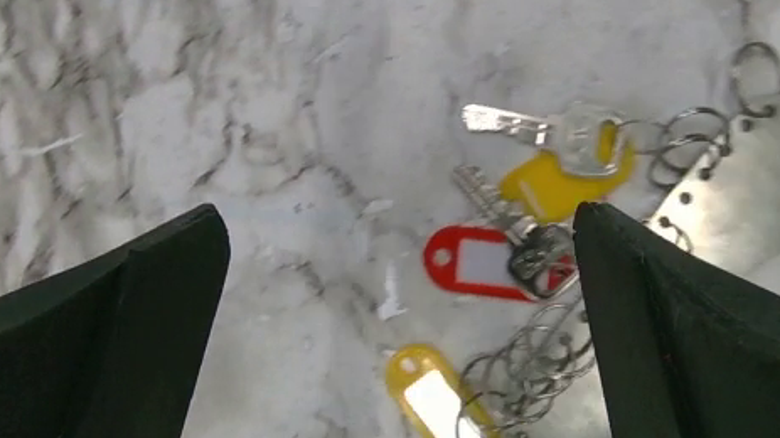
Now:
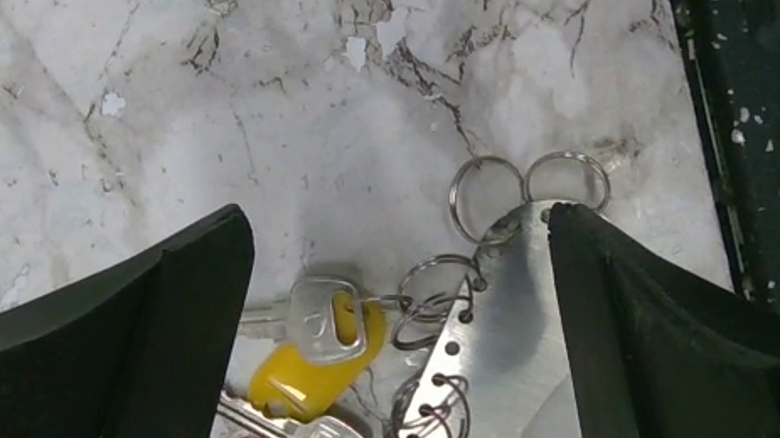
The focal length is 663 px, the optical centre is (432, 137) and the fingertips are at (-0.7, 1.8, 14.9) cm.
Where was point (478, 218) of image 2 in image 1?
[741, 96]
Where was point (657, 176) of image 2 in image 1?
out of view
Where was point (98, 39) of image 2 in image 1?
out of view
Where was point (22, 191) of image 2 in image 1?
out of view
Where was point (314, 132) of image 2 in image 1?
out of view
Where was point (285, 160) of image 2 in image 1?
[595, 4]
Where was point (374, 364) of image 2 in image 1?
[617, 192]
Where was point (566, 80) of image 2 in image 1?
out of view
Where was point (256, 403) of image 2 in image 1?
[502, 199]
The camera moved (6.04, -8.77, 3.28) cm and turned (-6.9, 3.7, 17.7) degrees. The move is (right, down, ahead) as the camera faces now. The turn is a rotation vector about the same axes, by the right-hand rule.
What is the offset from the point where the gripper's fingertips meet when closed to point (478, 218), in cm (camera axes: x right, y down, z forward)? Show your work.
Match in image 1: (741, 96)
Lens distortion: small
Without the rotation = (741, 96) rotated by (6.9, -3.7, -17.7) degrees = (658, -68)
Parallax in y = -68 - 218 = -286 px
Pixels from centre = -68 - 137 = -205 px
Depth = (focal length × move down - pixels from centre × move ahead) / parallax = (663 × (-8.77) - (-205) × 3.28) / (-286) = (-5814.51 - (-672.4)) / (-286) = -5142.11 / (-286) = 18.0 cm
Right of the camera = (x - centre x) × depth / focal length = (478 - 432) × 18.0 / 663 = 1.2 cm
Down from the camera = (y - centre y) × depth / focal length = (218 - 137) × 18.0 / 663 = 2.2 cm
From the fingertips = (right, down, depth) - fingertips = (1.2, 2.2, 18.0) - (-0.7, 1.8, 14.9) = (1.9, 0.4, 3.1) cm
Would the fingertips close on that exact spot? no
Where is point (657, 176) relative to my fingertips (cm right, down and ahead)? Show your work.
Match in image 1: out of view, so can't triangulate
Estimated depth ≈ 18.0 cm
Right of the camera = (x - centre x) × depth / focal length = (657 - 432) × 18.0 / 663 = 6.1 cm
Down from the camera = (y - centre y) × depth / focal length = (176 - 137) × 18.0 / 663 = 1.1 cm
From the fingertips = (right, down, depth) - fingertips = (6.1, 1.1, 18.0) - (-0.7, 1.8, 14.9) = (6.8, -0.7, 3.1) cm
Would the fingertips close on that exact spot? no
